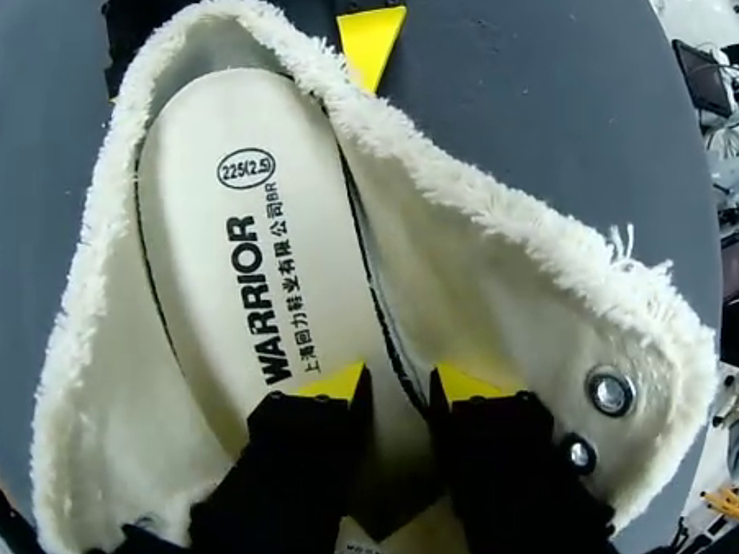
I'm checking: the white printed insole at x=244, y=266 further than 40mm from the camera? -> Yes
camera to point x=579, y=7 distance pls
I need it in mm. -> Approximately 106mm
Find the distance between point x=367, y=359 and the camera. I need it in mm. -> Approximately 102mm
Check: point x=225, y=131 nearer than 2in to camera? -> No
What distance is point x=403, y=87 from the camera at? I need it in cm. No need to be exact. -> Approximately 11cm
